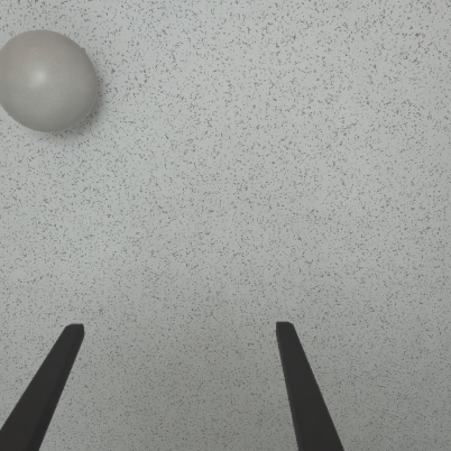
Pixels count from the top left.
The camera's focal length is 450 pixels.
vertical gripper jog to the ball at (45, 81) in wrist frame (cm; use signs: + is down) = -4
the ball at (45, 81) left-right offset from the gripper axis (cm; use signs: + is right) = -9
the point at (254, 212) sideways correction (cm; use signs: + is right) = +4
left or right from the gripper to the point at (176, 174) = left
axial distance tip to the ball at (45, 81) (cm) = 17
